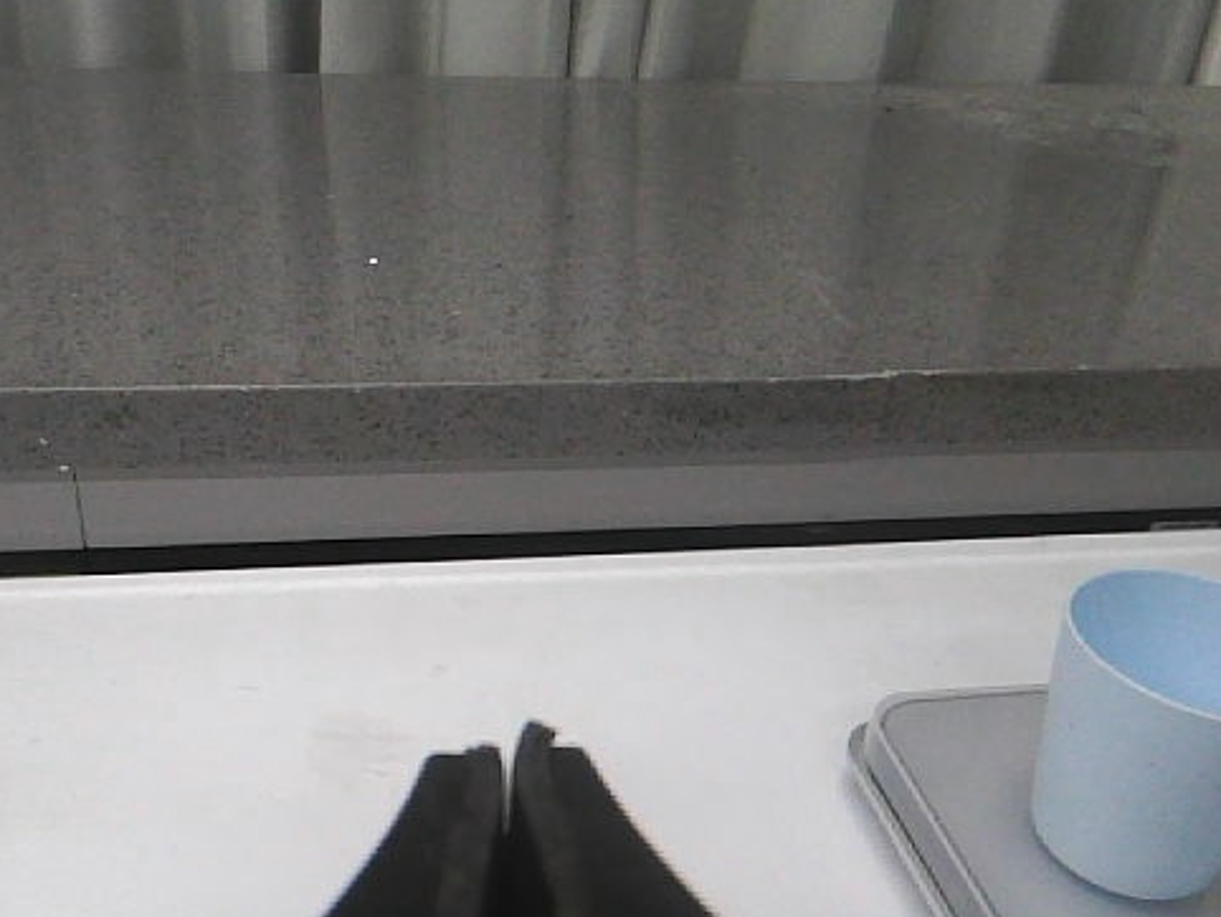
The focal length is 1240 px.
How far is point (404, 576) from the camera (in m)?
0.59
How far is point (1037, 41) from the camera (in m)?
1.16
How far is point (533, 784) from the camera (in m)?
0.11
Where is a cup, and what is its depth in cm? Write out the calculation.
Location: (1136, 771)
Opposite edges: (1149, 897), (1204, 577)
Size in pixels = √((1204 − 1149)² + (897 − 577)²) = 325 px
Physical size ≈ 9.9 cm
Distance = focal length × physical size / size in pixels = 1240 × 9.9 / 325 = 37.8 cm
